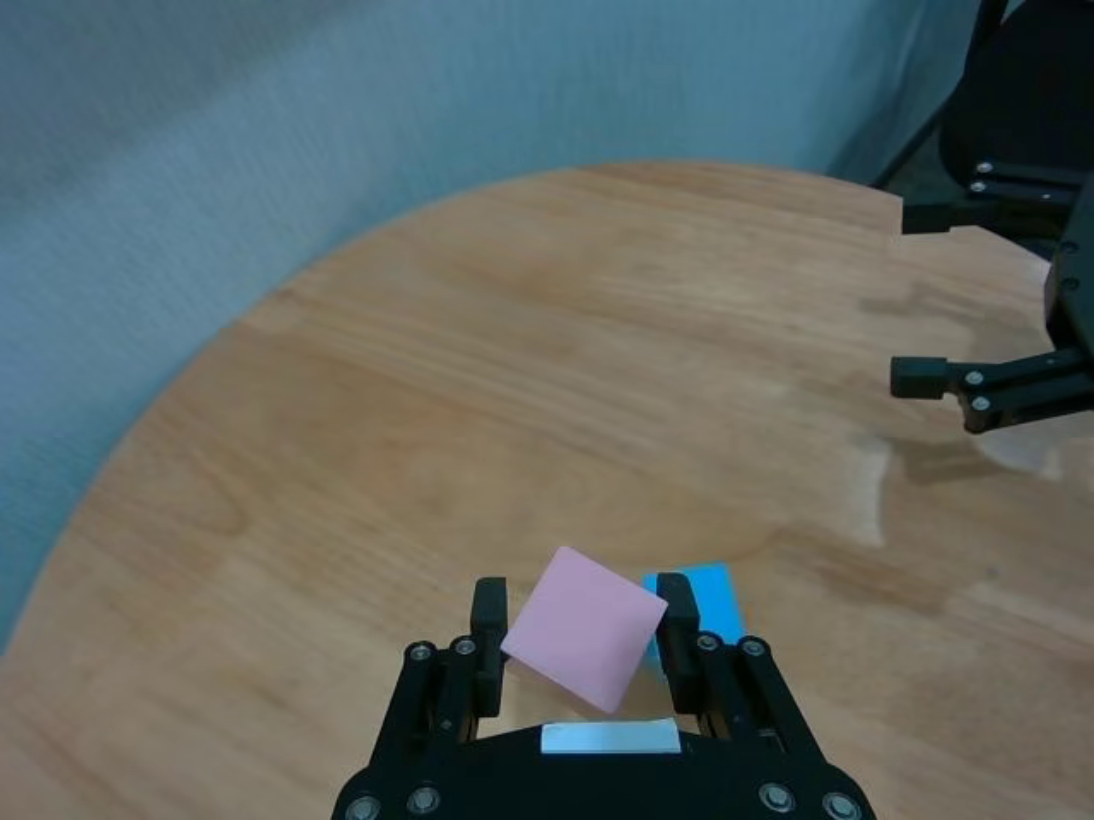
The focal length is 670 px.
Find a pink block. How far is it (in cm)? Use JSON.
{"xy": [583, 631], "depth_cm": 15.8}
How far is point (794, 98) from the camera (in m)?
0.884
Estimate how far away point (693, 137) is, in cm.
74.0
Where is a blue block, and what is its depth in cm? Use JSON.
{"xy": [711, 581], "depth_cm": 23.4}
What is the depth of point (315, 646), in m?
0.305
